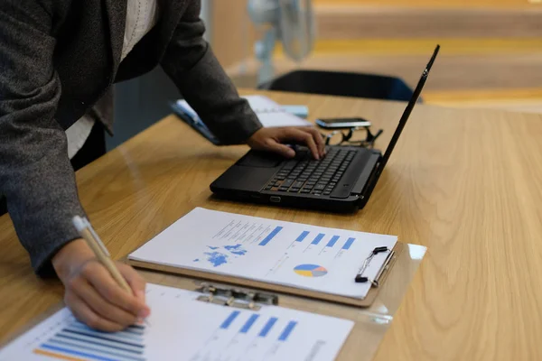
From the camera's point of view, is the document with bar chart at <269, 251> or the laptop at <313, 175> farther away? The farther one is the laptop.
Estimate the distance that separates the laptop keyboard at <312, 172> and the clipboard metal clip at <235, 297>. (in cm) Best guess: 40cm.
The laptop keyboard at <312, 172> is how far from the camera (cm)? Around 150cm.
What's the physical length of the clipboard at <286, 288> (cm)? Maybe 29cm.
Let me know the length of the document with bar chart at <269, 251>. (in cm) close to 30cm
